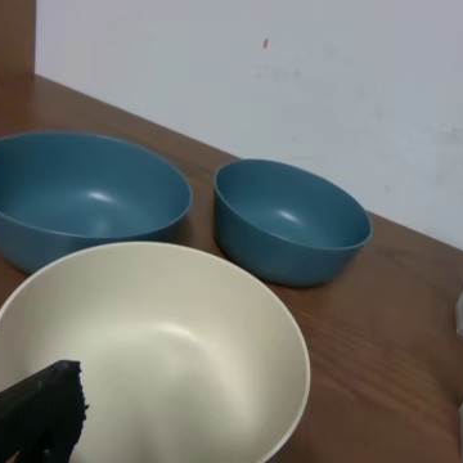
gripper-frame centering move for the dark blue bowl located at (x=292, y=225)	Right by 0.9 in and down by 5.5 in.
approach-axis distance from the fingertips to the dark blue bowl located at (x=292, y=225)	15.1 in.
